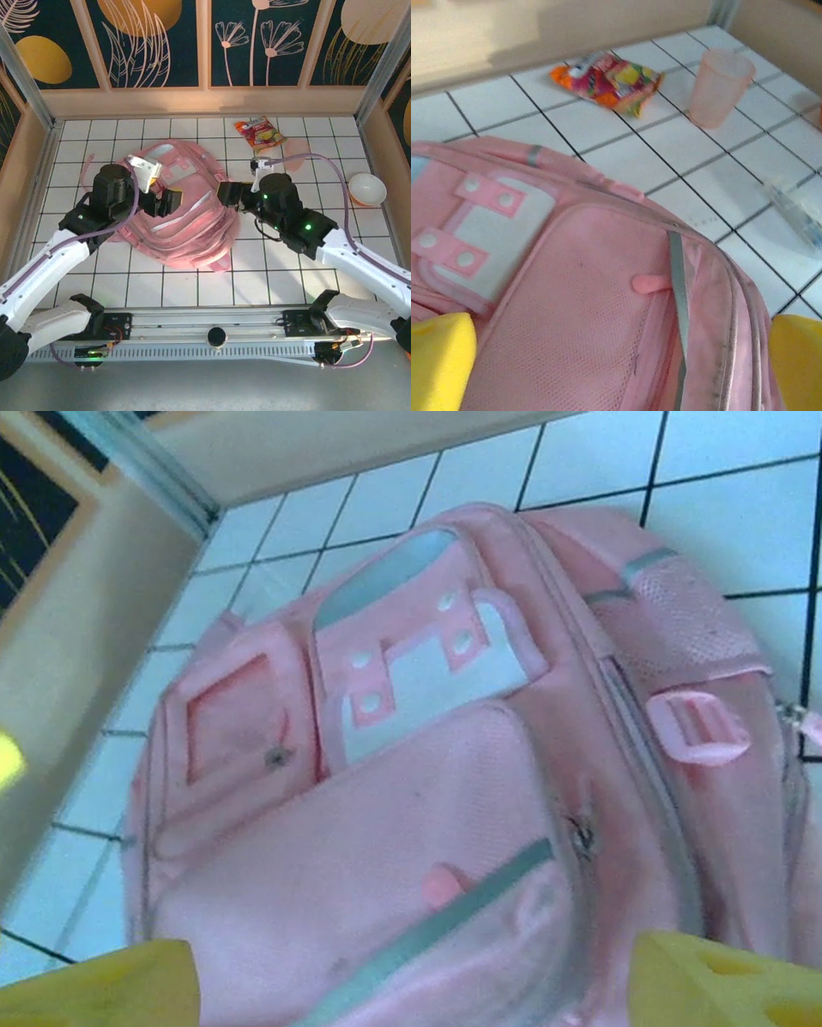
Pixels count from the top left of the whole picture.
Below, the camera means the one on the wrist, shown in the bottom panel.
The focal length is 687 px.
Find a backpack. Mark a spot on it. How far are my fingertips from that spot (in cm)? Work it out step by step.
Where the fingertips would meet: at (407, 973), depth ≈ 9.3 cm
Backpack: at (412, 801), depth ≈ 29.2 cm
Ahead = object depth - fingertip depth = 29.2 - 9.3 = 19.9 cm
Right of the fingertips ≈ 0.6 cm
Down from the fingertips ≈ 0.0 cm
Total distance = sqrt(ahead^2 + right^2 + down^2) = sqrt(19.9^2 + 0.6^2 + 0.0^2) = 19.9 cm
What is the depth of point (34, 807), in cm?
71.2
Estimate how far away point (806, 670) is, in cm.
33.7
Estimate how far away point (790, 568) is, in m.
0.370
